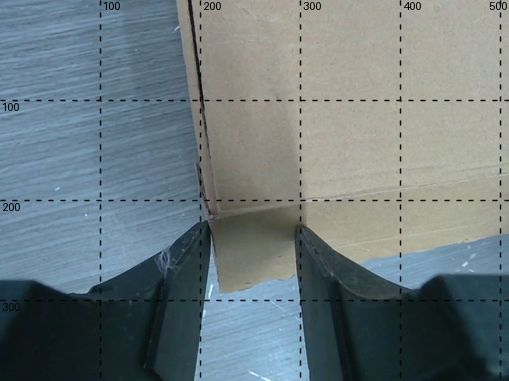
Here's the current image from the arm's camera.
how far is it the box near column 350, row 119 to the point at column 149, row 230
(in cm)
13.7 cm

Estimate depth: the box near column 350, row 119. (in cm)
14.6 cm

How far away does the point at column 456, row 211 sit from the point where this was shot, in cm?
16.4 cm

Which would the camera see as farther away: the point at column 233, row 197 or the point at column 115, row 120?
the point at column 115, row 120

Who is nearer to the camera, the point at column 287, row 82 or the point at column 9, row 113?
the point at column 287, row 82

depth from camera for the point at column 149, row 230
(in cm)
19.8 cm

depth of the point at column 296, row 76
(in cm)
14.2 cm

